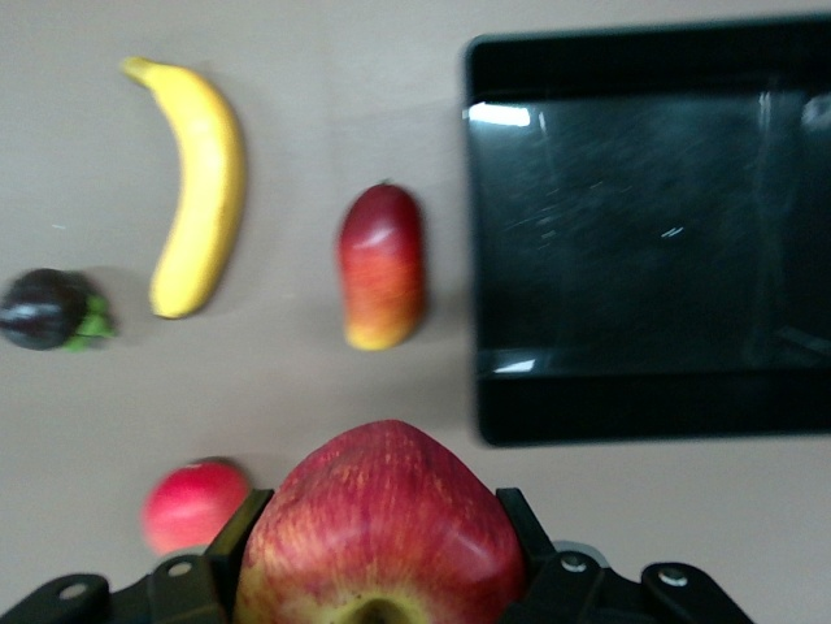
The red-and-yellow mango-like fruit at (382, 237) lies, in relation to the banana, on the right side of it in the image.
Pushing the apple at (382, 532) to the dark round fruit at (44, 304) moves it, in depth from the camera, farther
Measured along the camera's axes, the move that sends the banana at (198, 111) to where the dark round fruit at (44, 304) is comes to 12.1 cm left, 13.3 cm down and 2.0 cm forward.
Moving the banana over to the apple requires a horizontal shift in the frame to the right.
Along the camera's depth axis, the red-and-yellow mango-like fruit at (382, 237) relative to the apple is farther.
